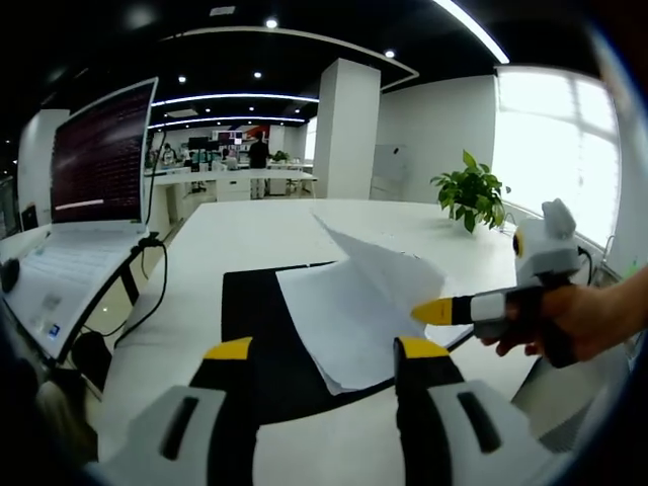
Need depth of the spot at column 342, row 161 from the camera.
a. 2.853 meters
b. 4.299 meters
a.
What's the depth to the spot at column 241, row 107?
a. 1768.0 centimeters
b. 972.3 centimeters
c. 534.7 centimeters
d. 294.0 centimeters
c.
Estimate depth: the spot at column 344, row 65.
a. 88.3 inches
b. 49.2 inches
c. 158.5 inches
a.
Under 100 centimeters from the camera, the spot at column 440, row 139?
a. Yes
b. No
b.
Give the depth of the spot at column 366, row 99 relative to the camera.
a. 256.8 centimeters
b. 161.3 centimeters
a.
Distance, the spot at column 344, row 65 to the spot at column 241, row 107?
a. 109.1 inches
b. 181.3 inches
b.
